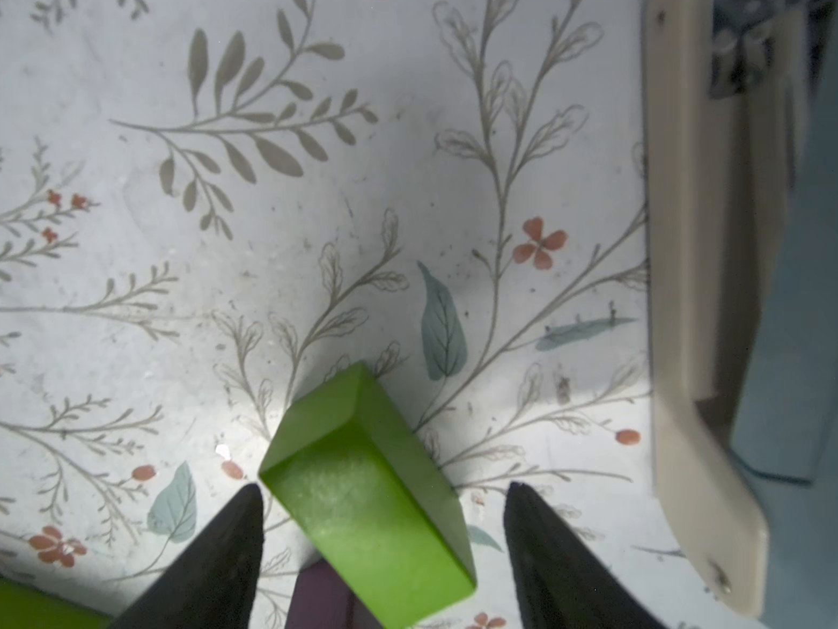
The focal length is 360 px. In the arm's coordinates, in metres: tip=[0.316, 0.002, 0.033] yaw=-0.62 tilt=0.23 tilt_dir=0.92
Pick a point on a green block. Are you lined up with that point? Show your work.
Green block: pixel (354, 477)
Where the gripper would land: (392, 506)
Offset right in the image ≈ -0.010 m
Offset up in the image ≈ 0.010 m
Image right, in the arm's axes = (cos(yaw), sin(yaw)) = (cos(-0.62), sin(-0.62)) = (0.814, -0.581)
Image up, in the arm's axes = (-sin(yaw), cos(yaw)) = (0.581, 0.814)
Move = offset right × image right + offset up × image up = -0.010 × (0.814, -0.581) + 0.010 × (0.581, 0.814) = (-0.002, 0.014) m
New position = tip + move = (0.316, 0.002) + (-0.002, 0.014) = (0.314, 0.016) m
Distance to move = √((-0.002)² + 0.014²) = 0.014 m
Lined up (within 0.02 m)? 0.014 < 0.02, so yes
